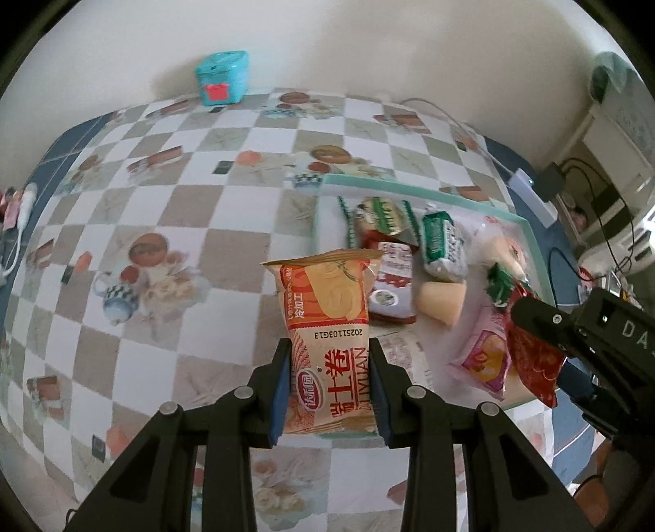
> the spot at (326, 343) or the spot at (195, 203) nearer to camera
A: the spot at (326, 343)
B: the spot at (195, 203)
A: the spot at (326, 343)
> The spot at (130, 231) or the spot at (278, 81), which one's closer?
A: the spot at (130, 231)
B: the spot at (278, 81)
A: the spot at (130, 231)
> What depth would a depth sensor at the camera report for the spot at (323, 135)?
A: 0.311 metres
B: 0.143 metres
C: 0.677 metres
A: 0.311 metres
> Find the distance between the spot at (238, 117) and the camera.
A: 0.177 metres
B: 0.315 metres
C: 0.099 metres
B: 0.315 metres
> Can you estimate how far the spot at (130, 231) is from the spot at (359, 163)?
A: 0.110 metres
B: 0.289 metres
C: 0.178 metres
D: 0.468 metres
B: 0.289 metres
